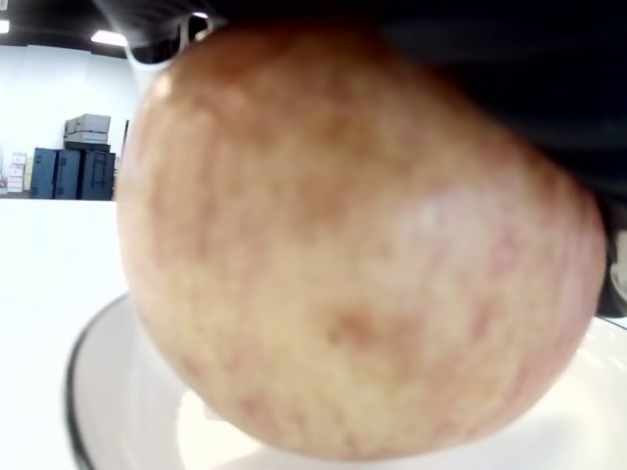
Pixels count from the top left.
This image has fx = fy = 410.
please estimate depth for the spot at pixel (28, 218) 39.5 cm
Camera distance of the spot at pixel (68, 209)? 49.5 cm
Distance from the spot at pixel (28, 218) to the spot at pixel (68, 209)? 10.1 cm
